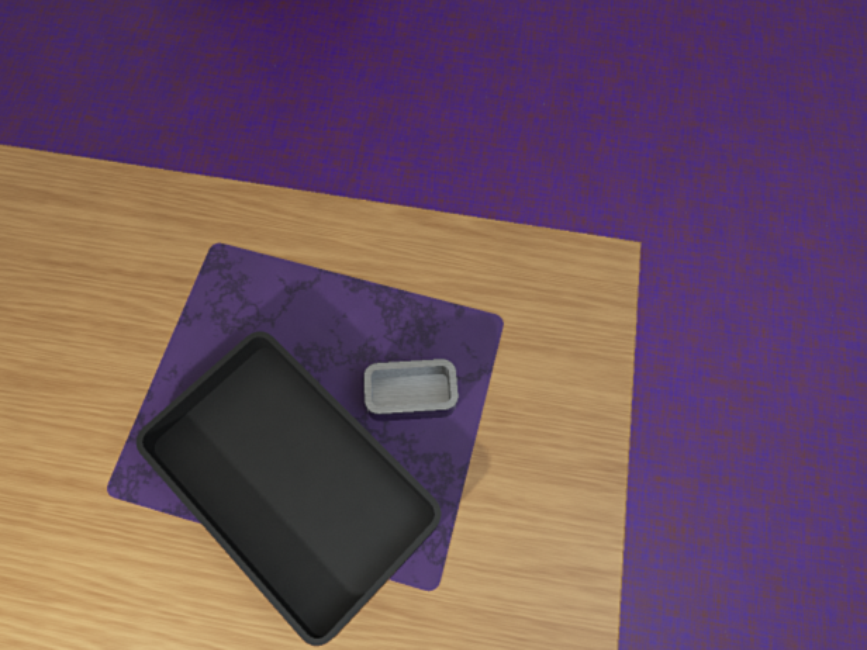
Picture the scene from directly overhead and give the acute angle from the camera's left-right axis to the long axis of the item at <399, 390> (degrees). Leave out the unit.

4

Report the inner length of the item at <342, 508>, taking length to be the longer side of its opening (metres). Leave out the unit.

0.265

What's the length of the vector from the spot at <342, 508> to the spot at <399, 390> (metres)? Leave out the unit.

0.136

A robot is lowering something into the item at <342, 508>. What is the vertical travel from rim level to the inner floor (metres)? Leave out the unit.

0.036

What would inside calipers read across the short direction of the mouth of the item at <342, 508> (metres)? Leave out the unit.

0.162

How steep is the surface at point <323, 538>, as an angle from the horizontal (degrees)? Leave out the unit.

0

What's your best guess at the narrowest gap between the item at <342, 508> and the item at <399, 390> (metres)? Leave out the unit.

0.017

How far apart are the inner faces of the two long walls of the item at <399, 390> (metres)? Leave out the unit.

0.039

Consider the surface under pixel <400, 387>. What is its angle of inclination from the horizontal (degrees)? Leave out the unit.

0

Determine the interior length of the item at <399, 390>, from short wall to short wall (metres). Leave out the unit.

0.082

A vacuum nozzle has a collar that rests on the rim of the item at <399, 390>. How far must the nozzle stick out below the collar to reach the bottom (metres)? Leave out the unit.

0.031

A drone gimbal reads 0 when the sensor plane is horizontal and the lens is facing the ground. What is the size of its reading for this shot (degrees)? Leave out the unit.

20

